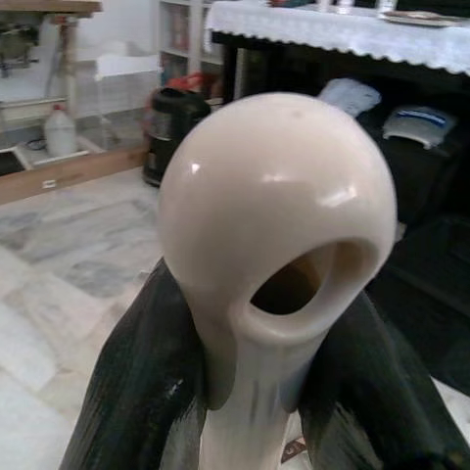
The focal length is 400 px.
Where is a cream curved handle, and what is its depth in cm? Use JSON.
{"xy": [277, 210], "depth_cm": 6.1}
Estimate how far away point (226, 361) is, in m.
0.07
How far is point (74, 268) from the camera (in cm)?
127.7
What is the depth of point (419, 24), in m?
1.16
